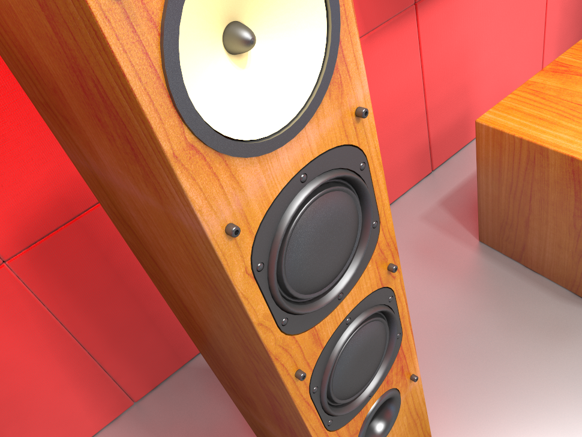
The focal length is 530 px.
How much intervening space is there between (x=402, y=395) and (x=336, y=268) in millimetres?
356

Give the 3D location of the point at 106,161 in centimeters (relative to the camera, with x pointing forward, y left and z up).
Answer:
(45, 16, 5)

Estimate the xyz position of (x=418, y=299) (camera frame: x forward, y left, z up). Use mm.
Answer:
(1236, -295, -188)

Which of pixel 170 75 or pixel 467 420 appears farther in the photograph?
pixel 467 420

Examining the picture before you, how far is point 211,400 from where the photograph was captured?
46.7 inches

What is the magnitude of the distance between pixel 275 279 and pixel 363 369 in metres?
0.24

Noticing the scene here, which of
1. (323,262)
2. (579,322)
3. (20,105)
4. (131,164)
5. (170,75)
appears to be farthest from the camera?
(579,322)

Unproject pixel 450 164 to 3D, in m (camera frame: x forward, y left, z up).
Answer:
(1.54, -0.46, 0.16)

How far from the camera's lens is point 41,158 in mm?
858

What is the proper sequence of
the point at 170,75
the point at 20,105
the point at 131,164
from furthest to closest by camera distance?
the point at 20,105, the point at 131,164, the point at 170,75

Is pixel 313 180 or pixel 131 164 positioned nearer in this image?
pixel 131 164

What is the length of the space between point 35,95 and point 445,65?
3.69 feet

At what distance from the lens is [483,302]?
1.19 meters

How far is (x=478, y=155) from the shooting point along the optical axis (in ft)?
3.71

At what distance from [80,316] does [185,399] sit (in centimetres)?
32

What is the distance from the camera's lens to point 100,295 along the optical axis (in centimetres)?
104

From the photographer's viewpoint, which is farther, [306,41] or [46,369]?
[46,369]

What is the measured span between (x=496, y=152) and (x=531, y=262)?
29 cm

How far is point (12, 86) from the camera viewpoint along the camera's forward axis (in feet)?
2.58

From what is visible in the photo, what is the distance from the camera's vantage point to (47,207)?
90 cm

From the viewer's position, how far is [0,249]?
884 mm

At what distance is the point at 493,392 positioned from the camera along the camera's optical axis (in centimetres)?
104

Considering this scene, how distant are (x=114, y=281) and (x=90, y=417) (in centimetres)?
35
